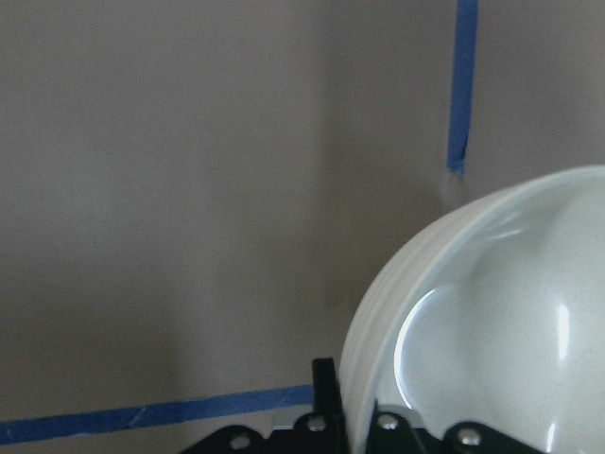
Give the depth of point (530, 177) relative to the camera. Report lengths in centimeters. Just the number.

20.1

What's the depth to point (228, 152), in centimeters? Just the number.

17.0

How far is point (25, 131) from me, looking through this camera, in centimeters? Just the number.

15.4

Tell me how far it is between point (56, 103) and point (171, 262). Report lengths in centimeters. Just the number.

7.0

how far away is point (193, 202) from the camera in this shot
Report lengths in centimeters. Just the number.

17.0

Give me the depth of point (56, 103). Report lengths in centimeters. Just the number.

15.4

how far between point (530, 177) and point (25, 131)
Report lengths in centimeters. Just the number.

20.7

